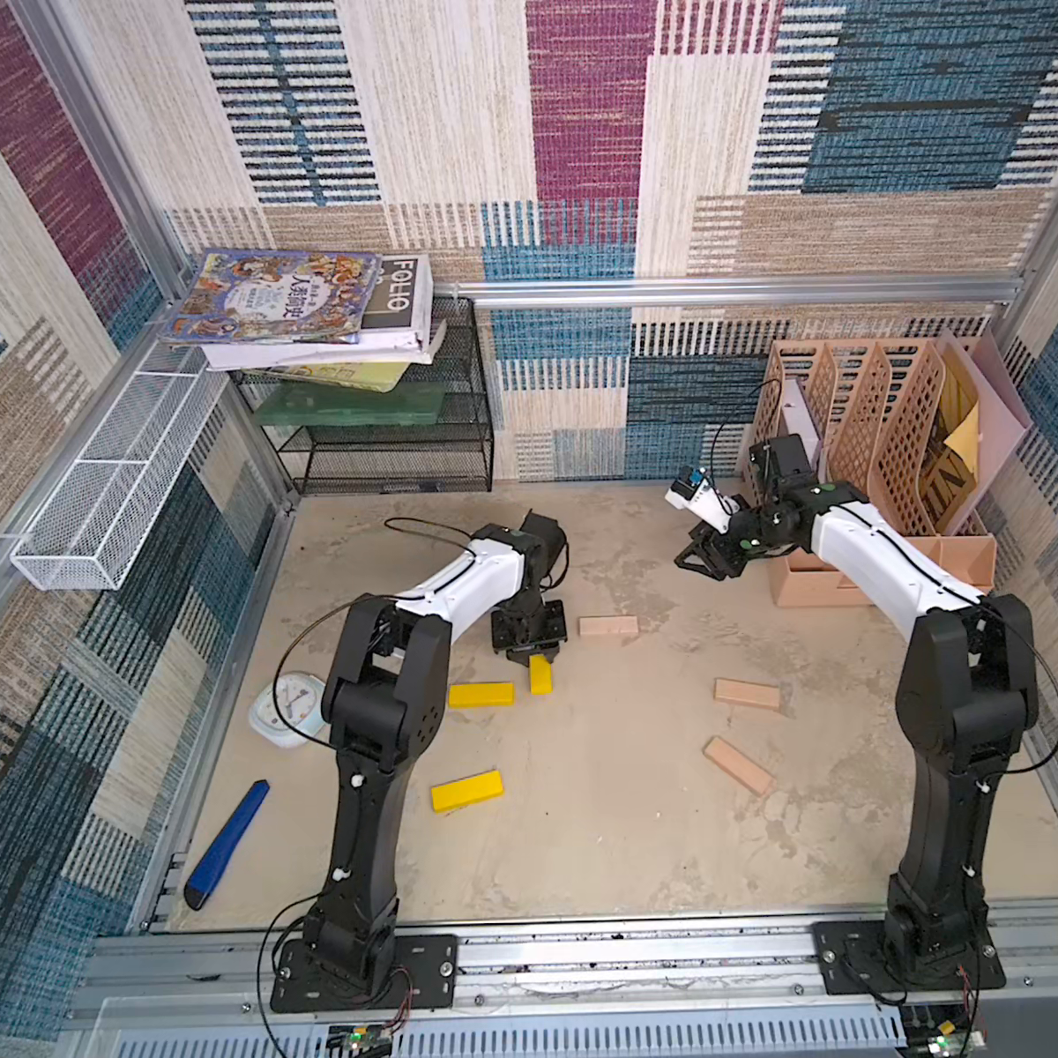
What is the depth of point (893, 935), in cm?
68.3
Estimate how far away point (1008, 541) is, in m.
1.05
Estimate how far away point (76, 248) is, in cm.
76.6
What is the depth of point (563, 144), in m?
0.81
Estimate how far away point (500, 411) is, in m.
1.14
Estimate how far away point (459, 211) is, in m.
0.88
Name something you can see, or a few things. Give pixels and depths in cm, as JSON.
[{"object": "black wire shelf rack", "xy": [330, 428], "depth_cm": 116.2}, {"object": "white wire mesh basket", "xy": [90, 523], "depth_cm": 72.5}, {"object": "black folio book", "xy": [398, 328], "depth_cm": 82.0}, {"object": "green folder on shelf", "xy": [279, 403], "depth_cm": 101.4}, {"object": "yellow black paper in organizer", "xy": [949, 470], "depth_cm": 100.8}, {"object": "colourful picture book", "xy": [243, 296], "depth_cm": 83.0}]
